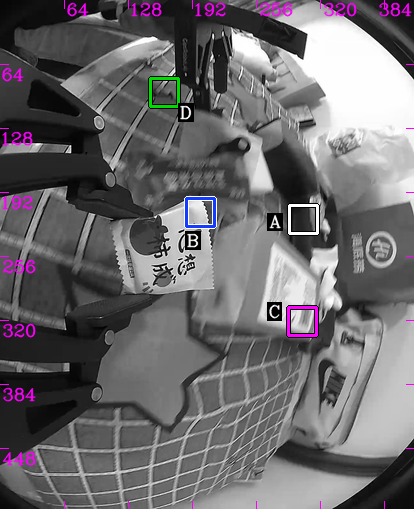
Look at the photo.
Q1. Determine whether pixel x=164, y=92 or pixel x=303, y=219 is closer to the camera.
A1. pixel x=164, y=92

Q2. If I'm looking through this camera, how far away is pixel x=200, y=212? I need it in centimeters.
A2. approximately 12.7 centimetres

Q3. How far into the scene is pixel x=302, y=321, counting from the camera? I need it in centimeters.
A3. approximately 18.4 centimetres

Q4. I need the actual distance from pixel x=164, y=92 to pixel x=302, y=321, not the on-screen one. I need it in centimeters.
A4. approximately 30.8 centimetres

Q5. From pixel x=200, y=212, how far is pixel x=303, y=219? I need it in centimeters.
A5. approximately 23.2 centimetres

